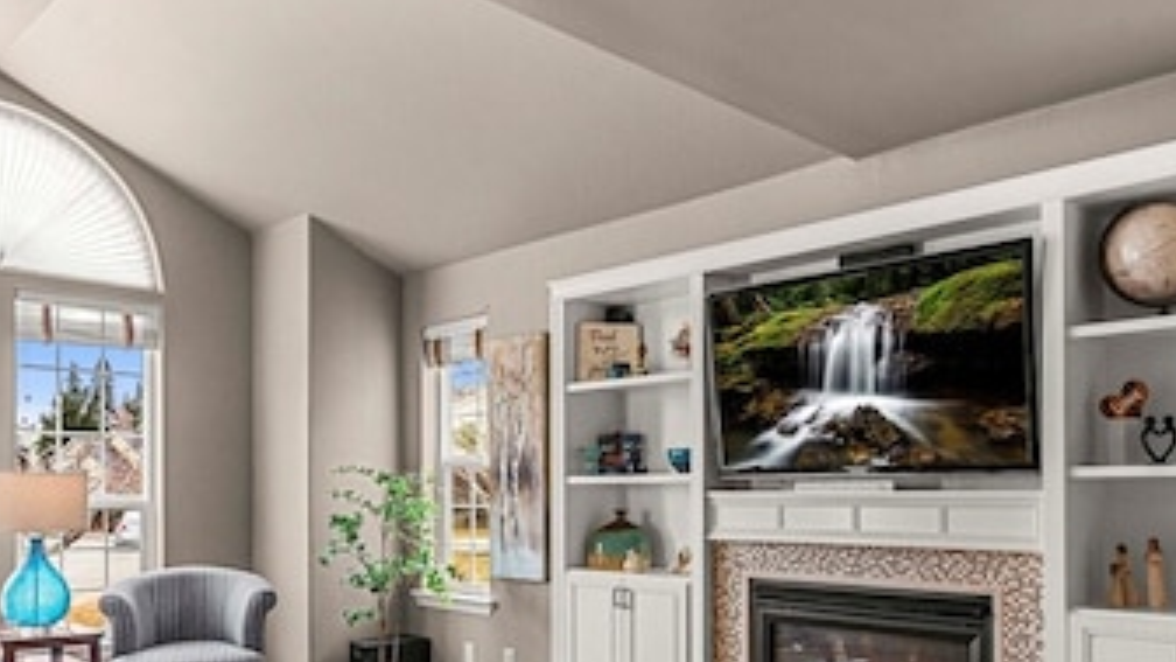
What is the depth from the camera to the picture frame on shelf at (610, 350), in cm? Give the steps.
Edge pixels: (574, 350), (645, 350)
Real size across the view ≈ 33.5 cm
Size in pixels = 645 − 574 = 71 px
Focal length ≈ 1090 px
Depth = focal length × real size / size in pixels = 1090 × 33.5 / 71 = 514.3 cm
